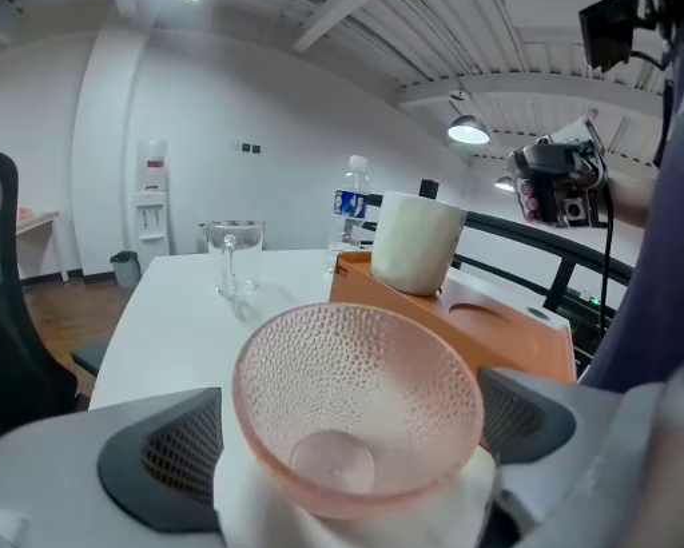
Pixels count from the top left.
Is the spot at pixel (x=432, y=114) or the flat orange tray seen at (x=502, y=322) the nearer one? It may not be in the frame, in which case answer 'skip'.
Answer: Looks like the flat orange tray seen at (x=502, y=322).
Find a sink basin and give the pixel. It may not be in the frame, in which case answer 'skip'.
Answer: skip
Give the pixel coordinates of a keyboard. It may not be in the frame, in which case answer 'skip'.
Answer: skip
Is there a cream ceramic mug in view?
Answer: Yes
